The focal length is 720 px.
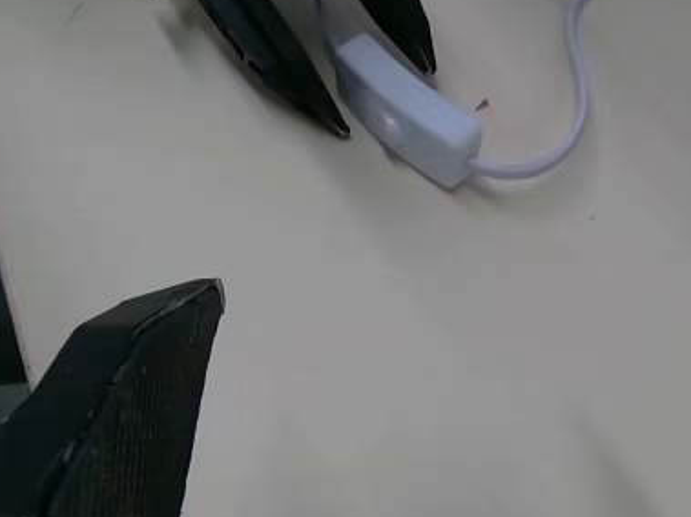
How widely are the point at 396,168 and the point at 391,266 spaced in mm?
37

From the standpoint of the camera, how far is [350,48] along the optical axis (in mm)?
242

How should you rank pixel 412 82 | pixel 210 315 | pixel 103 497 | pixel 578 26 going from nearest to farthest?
pixel 103 497 → pixel 210 315 → pixel 412 82 → pixel 578 26

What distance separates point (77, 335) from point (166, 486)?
0.020 m

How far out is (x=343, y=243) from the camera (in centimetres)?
22.7

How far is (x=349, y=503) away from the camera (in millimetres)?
186

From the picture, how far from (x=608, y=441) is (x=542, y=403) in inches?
0.81

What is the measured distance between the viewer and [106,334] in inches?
3.06

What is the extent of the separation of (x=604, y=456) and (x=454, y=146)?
0.331ft

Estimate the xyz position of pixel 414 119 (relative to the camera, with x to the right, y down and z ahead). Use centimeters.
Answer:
(2.2, -4.4, 22.7)

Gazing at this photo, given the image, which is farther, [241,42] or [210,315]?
[241,42]

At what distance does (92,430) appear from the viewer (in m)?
0.065

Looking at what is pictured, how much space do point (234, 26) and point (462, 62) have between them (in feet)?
0.279

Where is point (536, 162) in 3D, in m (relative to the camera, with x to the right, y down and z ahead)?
(0.066, -0.033, 0.242)

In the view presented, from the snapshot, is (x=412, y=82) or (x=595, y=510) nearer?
(x=595, y=510)

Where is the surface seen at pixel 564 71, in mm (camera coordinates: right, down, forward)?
(83, -71, 266)

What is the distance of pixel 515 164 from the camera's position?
0.245m

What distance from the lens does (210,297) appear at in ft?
0.333

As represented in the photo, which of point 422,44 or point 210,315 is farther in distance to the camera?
point 422,44

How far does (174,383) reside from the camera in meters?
0.085

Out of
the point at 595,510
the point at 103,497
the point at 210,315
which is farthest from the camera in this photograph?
the point at 595,510

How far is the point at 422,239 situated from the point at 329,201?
0.107ft

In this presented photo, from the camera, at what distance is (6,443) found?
64 millimetres
